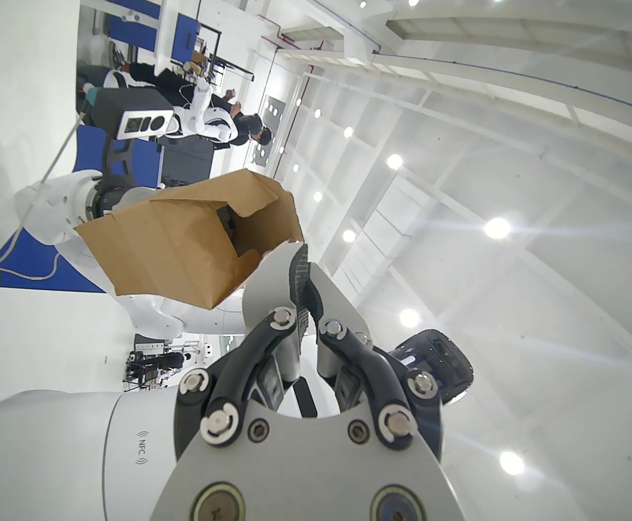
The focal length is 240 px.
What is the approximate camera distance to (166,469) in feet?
0.89

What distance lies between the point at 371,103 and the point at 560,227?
5.82 meters

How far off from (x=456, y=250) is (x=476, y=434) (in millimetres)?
4273

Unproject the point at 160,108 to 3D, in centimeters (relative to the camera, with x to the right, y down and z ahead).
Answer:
(-14.2, -15.3, 21.8)

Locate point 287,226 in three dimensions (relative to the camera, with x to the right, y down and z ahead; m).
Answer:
(-0.016, -0.032, 0.188)

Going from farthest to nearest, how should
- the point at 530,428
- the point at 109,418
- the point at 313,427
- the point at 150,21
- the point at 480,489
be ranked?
the point at 480,489 → the point at 530,428 → the point at 150,21 → the point at 109,418 → the point at 313,427

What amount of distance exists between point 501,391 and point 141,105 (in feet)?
21.86

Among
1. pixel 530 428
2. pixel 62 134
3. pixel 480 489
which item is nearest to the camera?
pixel 62 134

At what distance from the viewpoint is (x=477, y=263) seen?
5.69m

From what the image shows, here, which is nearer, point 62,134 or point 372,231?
point 62,134

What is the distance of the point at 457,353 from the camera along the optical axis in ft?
1.71

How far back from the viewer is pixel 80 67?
1507mm

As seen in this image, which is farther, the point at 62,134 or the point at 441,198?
the point at 441,198

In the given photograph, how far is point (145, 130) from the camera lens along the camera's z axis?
0.22 metres

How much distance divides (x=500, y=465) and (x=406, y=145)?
26.656 feet

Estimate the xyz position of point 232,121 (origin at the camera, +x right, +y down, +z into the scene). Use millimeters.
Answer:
(-680, -1323, 2093)

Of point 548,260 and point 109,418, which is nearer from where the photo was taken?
point 109,418

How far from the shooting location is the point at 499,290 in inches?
203.41

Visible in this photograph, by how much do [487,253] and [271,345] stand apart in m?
6.99

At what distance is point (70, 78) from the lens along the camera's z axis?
1.210 feet

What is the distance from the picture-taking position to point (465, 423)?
501.5cm

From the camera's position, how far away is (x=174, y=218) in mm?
143

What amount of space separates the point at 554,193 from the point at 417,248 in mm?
3138
